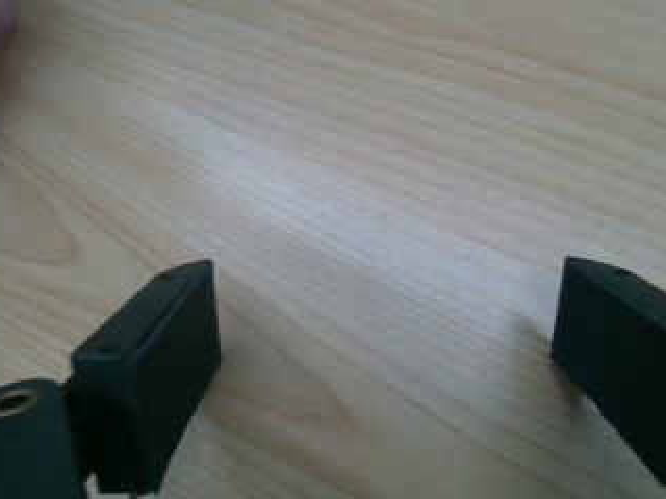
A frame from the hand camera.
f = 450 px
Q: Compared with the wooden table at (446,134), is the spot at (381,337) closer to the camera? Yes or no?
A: yes
